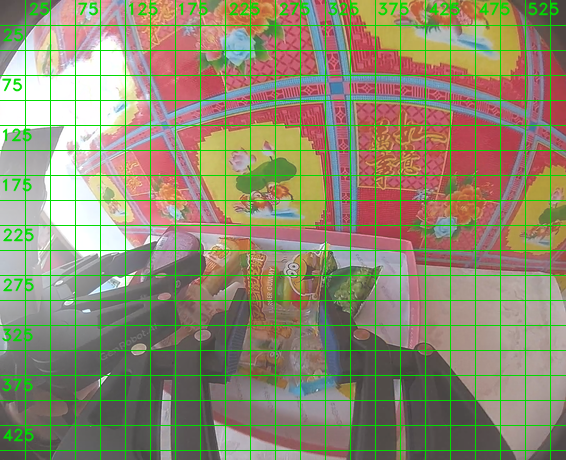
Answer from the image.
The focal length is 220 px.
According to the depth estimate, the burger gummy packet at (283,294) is 4.1 inches from the camera.
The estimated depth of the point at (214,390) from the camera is 5.6 inches.
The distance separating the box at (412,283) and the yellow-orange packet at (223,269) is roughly 6.7 inches.
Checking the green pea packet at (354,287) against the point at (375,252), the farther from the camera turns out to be the point at (375,252).
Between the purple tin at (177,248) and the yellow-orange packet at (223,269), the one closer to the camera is the purple tin.
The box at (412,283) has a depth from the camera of 5.8 inches.
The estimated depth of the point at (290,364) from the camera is 5.2 inches.
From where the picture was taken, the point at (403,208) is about 6.1 inches away.
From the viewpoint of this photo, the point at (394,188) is 5.7 inches away.
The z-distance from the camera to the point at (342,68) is 3.7 inches.
